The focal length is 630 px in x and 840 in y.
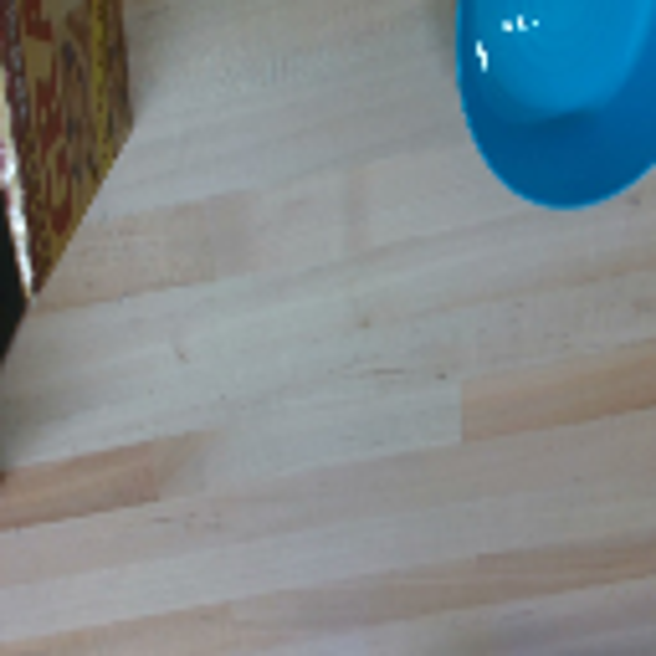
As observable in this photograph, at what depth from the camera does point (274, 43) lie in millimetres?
354

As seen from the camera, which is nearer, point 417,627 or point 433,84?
point 433,84

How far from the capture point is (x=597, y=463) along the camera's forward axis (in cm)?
44.9

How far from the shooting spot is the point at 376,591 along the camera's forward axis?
1.600 feet

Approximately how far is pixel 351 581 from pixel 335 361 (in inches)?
5.69

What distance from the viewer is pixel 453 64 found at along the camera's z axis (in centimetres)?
35.6

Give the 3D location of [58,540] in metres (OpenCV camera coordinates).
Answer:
(-0.197, 0.117, 0.466)

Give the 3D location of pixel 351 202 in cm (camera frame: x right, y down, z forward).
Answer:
(1.3, -5.6, 38.4)

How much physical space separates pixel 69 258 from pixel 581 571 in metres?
0.399

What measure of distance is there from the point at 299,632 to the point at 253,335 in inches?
7.84

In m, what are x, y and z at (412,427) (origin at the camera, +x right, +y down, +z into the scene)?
(0.058, 0.053, 0.438)

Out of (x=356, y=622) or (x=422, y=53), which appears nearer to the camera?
(x=422, y=53)

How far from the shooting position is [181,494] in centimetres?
45.3

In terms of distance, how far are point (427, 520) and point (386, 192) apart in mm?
190

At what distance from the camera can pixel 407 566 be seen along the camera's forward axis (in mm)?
479

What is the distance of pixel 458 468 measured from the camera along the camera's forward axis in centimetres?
44.9

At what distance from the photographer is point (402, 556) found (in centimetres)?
47.6

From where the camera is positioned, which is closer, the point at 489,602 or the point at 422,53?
the point at 422,53

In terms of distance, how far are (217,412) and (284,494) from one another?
0.068 meters

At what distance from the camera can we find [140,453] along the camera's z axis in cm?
44.1
